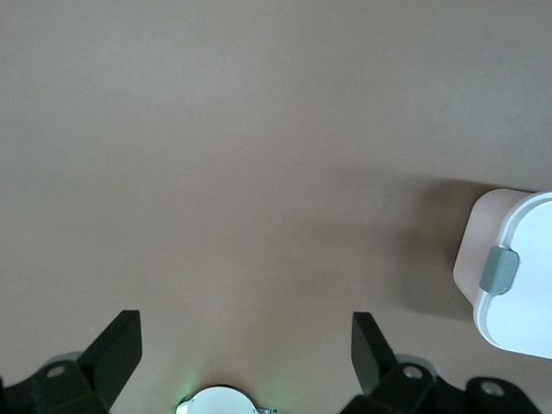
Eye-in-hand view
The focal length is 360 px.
**In gripper-forward terms, how far away is the grey latch from the tips? (in inches)**
12.1 inches

**Which way must you shift to be aligned with the grey latch: left or right?**
right

